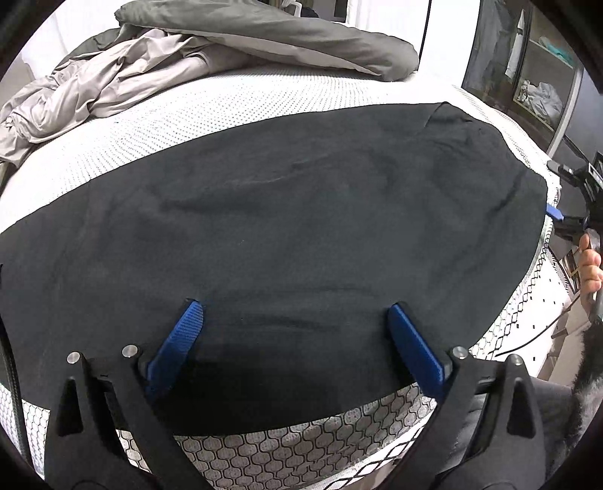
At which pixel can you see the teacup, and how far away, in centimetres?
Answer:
I don't see the teacup anywhere in the frame.
